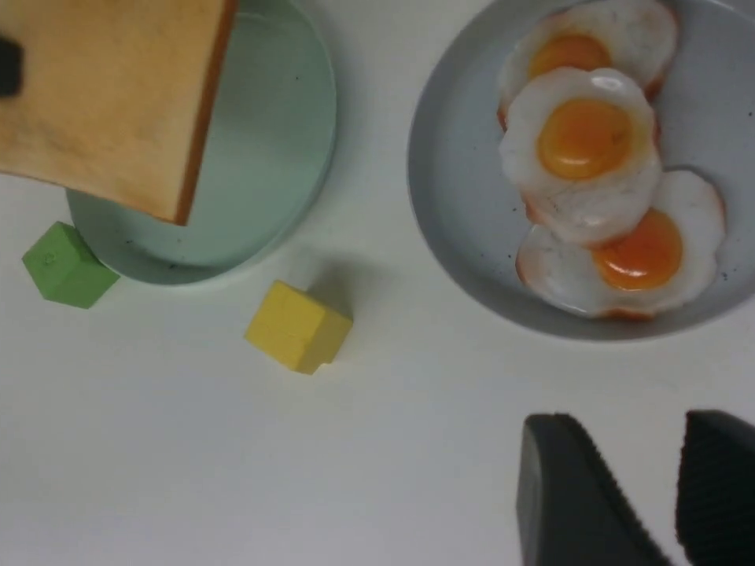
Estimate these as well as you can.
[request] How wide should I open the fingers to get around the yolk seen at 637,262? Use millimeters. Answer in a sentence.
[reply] The physical width of the yolk seen at 637,262 comes out to 26 millimeters.
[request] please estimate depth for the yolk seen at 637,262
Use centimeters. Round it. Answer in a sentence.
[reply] The estimated depth of the yolk seen at 637,262 from the camera is 32 centimeters.
